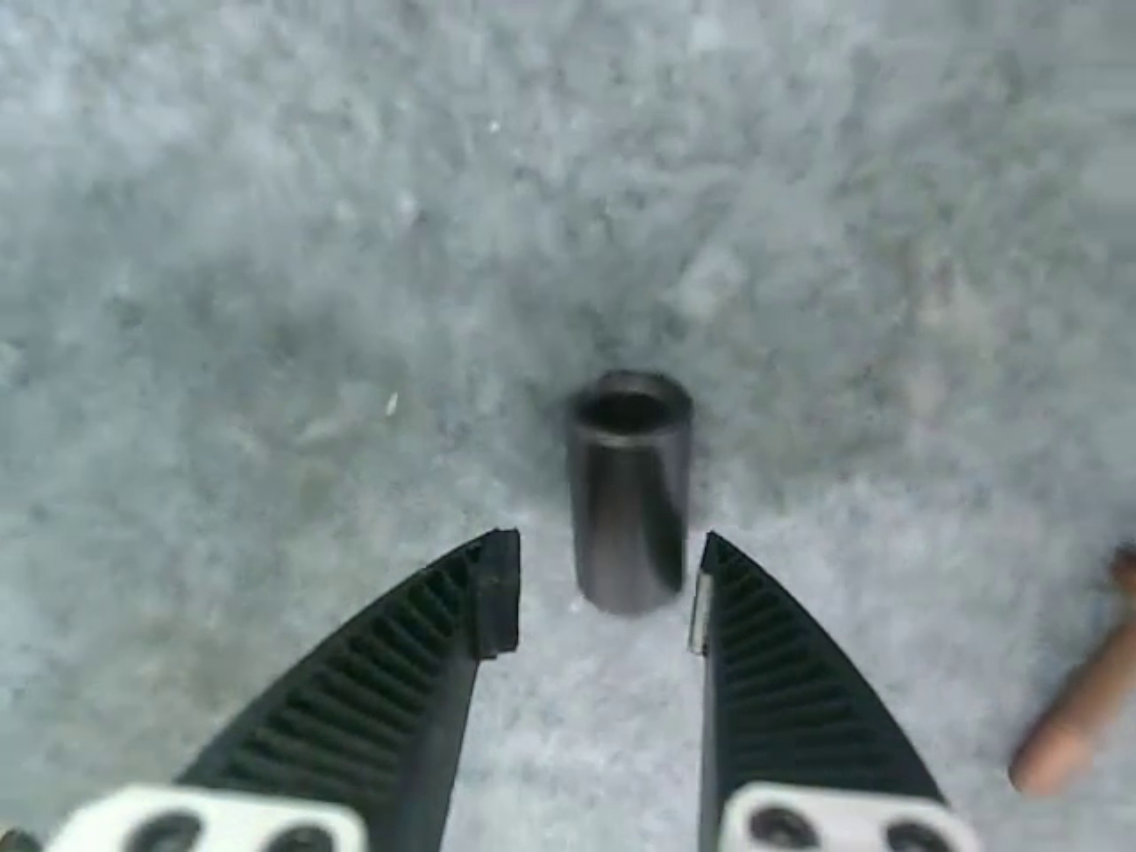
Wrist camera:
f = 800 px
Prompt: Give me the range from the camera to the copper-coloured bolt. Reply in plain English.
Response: Seen from the camera, the copper-coloured bolt lies at a depth of 15.4cm.

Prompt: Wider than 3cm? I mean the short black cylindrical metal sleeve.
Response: No

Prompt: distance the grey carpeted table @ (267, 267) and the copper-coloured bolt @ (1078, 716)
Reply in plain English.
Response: Measured point to point, the grey carpeted table and the copper-coloured bolt are 16.5cm apart.

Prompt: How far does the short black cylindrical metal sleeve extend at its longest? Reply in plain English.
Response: The maximum extent of the short black cylindrical metal sleeve is roughly 3.7cm.

